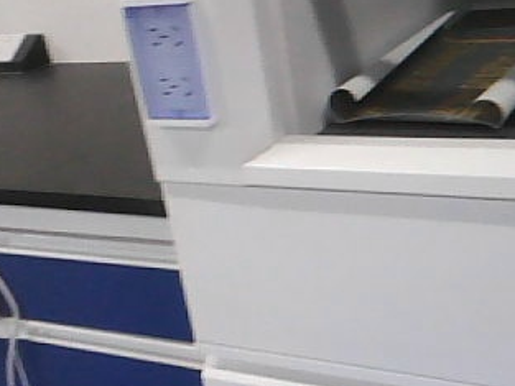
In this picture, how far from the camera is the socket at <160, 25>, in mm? approx. 690 mm
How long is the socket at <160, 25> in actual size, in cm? approx. 10.9 cm
